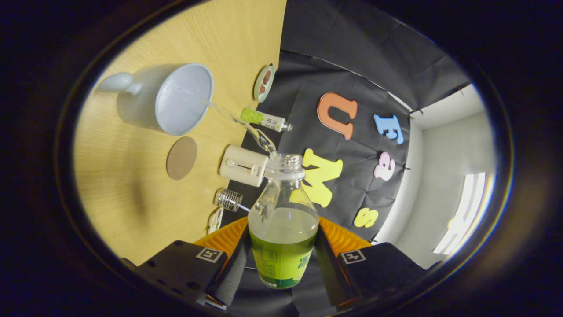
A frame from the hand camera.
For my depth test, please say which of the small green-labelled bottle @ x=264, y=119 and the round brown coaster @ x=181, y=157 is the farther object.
The small green-labelled bottle

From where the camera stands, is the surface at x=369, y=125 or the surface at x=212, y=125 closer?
The surface at x=212, y=125

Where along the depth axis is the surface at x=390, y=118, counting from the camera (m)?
0.906 m

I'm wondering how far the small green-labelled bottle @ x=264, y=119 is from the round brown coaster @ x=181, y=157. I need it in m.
0.350 m

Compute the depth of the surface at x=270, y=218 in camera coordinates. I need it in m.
0.098 m

